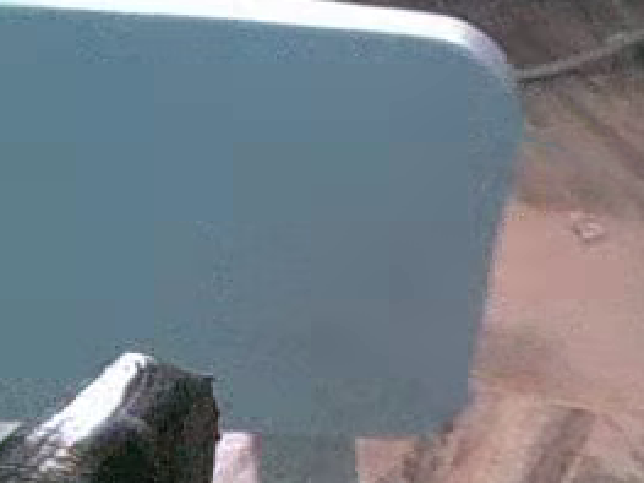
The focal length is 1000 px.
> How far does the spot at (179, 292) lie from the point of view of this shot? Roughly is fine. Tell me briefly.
408 mm from the camera.
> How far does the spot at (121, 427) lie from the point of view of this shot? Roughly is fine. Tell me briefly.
81 mm from the camera.
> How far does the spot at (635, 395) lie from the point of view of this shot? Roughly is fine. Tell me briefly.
975 mm from the camera.
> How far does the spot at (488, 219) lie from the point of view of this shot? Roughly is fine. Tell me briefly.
369 mm from the camera.
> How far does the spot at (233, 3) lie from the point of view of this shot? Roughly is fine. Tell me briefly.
362 mm from the camera.
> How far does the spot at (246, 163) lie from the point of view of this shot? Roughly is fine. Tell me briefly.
374 mm from the camera.
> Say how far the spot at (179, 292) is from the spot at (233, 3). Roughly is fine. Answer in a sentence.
I'd say 116 mm.
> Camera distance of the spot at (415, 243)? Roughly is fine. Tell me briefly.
380 mm or so.
